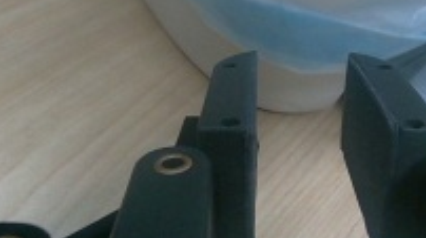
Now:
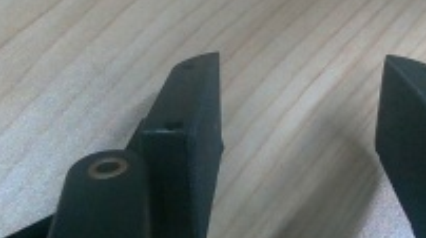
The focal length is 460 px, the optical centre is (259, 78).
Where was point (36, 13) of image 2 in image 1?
[72, 153]
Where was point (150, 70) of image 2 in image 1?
hidden
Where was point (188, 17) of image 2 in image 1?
hidden
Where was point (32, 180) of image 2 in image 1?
out of view
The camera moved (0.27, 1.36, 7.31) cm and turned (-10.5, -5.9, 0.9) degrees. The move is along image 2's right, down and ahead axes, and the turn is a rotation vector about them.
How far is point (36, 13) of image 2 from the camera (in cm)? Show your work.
Match in image 1: (72, 153)
Lens distortion: small
With the camera's turn undone = (72, 153) rotated by (10.5, 5.9, -0.9) degrees = (128, 69)
Shift in x = 128 − 36 = 92 px
Pixels from centre = 128 − 259 = -131 px
Depth = (focal length × move right − pixels from centre × move ahead) / shift = (460 × 0.27 − (-131) × 7.31) / 92 = (124.2 − (-957.61)) / 92 = 1081.81 / 92 = 11.8 cm
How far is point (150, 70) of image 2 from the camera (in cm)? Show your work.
Match in image 1: hidden, so can't triangulate
Estimated depth ≈ 11.4 cm
